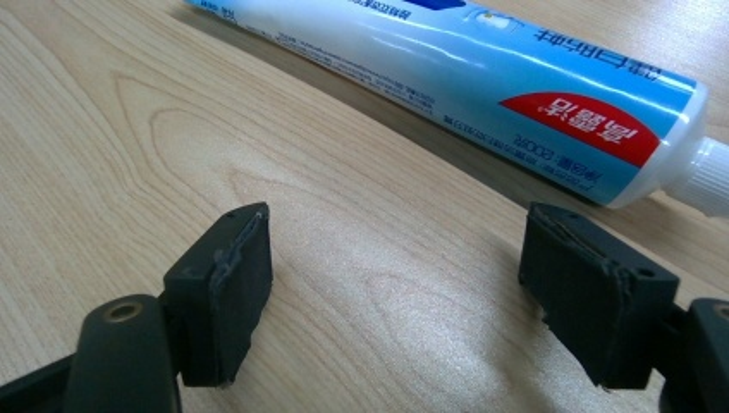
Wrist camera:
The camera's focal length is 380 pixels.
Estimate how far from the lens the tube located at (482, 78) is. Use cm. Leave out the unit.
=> 10.5
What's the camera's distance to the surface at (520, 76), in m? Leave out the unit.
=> 0.101
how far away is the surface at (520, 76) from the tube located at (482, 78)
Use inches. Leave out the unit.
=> 0.4
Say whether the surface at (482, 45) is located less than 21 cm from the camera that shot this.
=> Yes
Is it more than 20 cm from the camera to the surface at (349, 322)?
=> No
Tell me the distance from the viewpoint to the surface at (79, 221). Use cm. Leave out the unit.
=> 11.7
